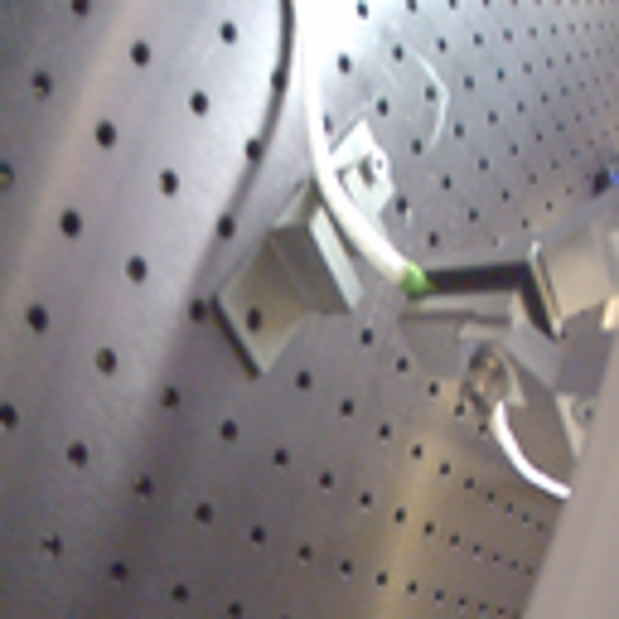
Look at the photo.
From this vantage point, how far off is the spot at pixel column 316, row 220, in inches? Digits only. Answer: 6.6
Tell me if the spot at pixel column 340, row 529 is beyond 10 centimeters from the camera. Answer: yes
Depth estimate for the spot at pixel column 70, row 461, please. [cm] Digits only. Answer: 14.9
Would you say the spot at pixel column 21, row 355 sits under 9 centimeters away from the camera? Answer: no
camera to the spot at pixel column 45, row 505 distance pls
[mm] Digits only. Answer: 144
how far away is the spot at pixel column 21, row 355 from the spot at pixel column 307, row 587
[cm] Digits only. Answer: 13.5
